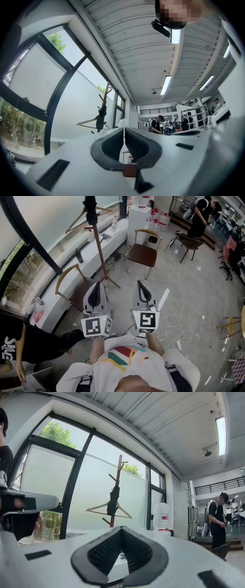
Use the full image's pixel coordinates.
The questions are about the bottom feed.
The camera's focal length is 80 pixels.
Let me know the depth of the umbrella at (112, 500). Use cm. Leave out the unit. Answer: 65
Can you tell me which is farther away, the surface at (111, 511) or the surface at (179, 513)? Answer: surface at (179, 513)
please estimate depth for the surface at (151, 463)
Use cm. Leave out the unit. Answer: 230
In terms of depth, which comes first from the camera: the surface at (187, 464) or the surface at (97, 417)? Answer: surface at (97, 417)
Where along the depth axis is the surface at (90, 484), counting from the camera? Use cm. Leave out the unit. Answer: 124
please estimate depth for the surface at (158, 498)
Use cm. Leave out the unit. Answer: 236
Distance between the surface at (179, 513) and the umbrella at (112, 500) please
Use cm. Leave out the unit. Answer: 231
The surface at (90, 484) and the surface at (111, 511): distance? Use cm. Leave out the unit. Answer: 79
